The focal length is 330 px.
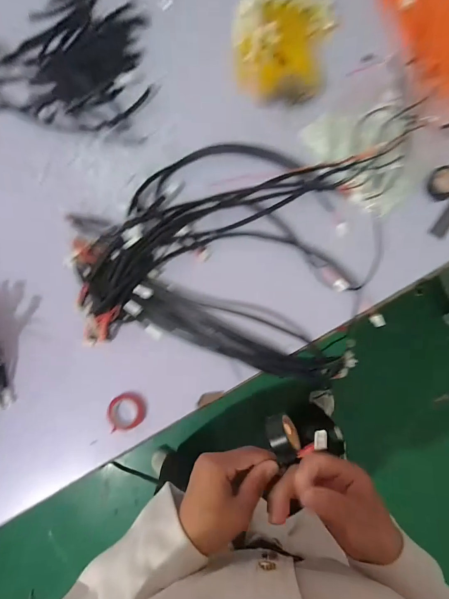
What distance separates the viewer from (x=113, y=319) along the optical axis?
534 mm

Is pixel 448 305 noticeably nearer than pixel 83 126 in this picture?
No

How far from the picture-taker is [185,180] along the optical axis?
0.604 meters

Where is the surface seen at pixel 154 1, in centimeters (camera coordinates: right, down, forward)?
(-12.4, -50.9, 67.7)

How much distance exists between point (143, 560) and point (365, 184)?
0.585 metres

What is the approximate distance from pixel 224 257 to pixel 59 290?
304 millimetres

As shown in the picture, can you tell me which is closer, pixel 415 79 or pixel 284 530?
pixel 284 530

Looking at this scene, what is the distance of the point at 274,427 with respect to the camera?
1.027 feet

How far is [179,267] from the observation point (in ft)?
1.875

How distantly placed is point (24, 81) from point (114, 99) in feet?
0.543

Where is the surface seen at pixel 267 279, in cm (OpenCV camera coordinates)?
(7.3, -2.8, 59.1)

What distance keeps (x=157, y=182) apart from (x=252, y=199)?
0.531 ft

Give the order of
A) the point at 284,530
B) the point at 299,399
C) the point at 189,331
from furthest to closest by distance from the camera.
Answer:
the point at 299,399 → the point at 189,331 → the point at 284,530

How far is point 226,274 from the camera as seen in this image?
1.922ft

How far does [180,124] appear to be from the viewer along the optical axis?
635 mm

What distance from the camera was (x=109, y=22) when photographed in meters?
0.670

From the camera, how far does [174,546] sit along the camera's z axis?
26.2 cm

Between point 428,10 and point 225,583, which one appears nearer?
point 225,583

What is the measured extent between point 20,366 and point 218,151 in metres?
0.509

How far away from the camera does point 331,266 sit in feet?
1.819

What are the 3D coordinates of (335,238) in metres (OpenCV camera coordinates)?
(0.181, -0.094, 0.578)

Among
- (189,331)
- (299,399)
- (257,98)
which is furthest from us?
(299,399)

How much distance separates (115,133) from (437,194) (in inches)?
21.56
